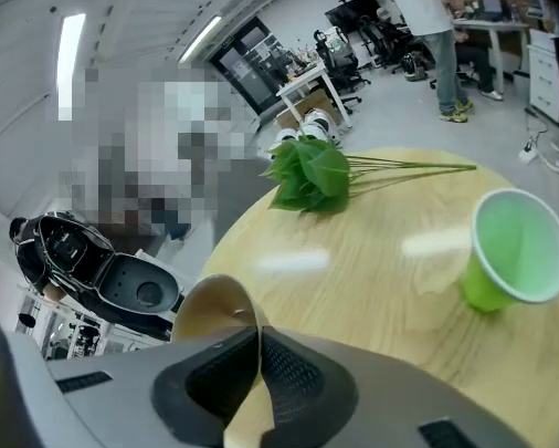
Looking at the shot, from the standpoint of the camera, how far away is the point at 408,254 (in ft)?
0.504

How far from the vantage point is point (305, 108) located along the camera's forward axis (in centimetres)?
189.6

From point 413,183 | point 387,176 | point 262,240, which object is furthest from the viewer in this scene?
point 262,240

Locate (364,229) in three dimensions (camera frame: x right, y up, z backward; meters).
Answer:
(0.107, -0.005, -0.203)

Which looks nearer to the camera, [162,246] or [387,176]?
[387,176]

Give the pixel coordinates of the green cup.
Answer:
(512, 250)

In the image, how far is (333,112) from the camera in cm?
191.3

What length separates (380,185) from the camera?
0.747ft

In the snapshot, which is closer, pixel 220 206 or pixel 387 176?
pixel 387 176

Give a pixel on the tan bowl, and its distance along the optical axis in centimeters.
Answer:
[211, 295], 11.7 centimeters

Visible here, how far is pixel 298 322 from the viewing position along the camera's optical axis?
0.174m

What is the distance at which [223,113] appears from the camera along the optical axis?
2942 mm

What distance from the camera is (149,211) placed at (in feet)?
13.335

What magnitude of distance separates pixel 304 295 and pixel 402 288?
0.358 feet

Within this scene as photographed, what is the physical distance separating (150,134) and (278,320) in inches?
185.71

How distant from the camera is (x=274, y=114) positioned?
187.34 inches

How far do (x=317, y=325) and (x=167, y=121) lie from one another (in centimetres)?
434.0

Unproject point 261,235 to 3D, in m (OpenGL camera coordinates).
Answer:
(-0.035, -0.021, -0.319)

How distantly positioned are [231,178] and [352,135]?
1.762m
